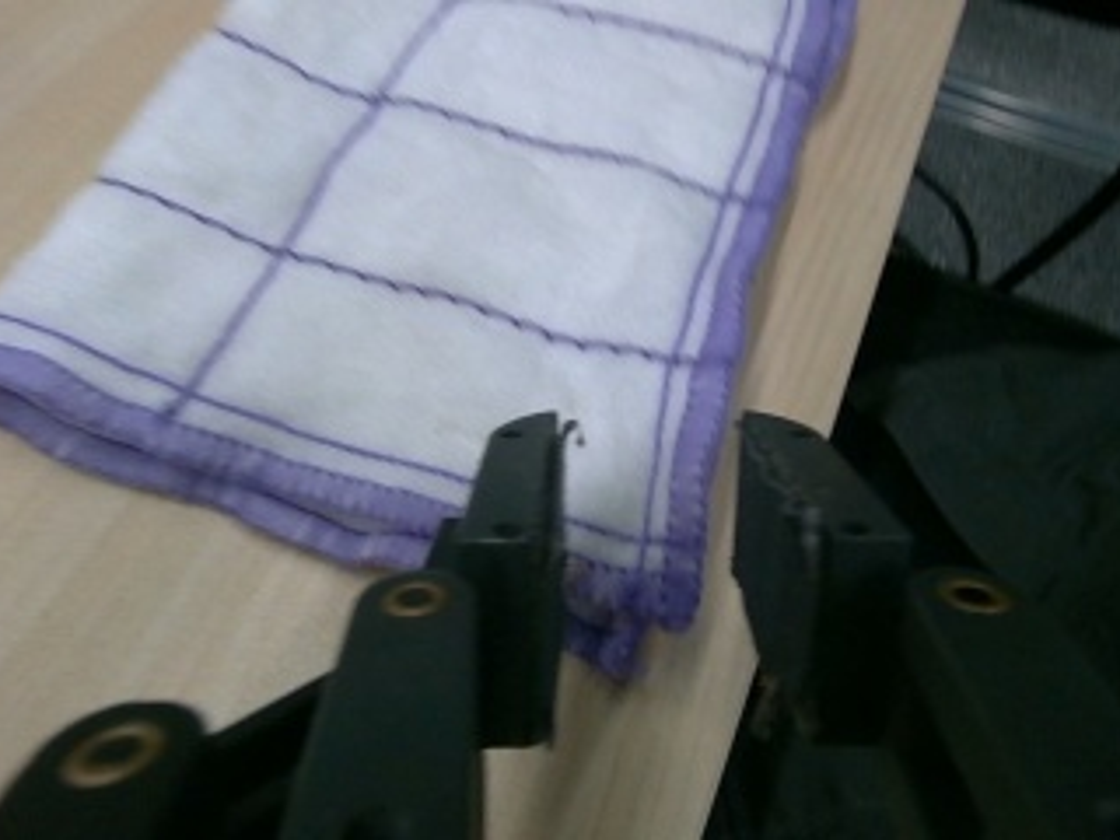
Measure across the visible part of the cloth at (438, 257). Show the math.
True span ~ 14.2 cm
Opposite edges: (101, 167), (740, 338)
Apparent span = sqrt((740 - 101)**2 + (338 - 167)**2) = 661 px
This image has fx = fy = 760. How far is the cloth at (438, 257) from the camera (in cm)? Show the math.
Distance = focal length * true span / apparent span = 760 * 14.2 / 661 = 16.3 cm
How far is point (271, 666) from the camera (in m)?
0.119
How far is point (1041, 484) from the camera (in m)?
0.257
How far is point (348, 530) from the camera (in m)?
0.130
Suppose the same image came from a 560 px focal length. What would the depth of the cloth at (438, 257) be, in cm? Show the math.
Distance = focal length * true span / apparent span = 560 * 14.2 / 661 = 12.0 cm
